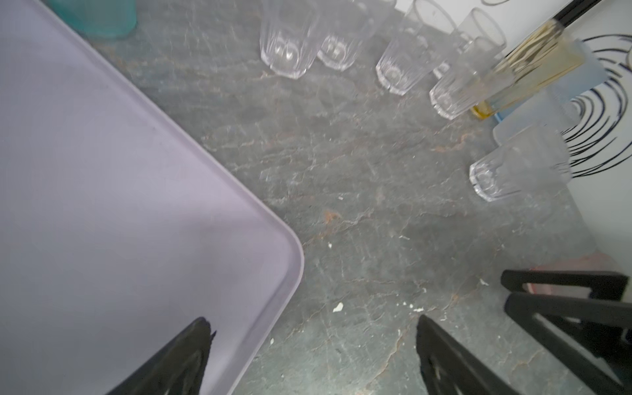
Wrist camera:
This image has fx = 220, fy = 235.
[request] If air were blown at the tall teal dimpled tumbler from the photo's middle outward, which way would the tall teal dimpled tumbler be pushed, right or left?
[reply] left
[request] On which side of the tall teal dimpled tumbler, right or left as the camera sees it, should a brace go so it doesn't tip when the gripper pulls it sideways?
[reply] right
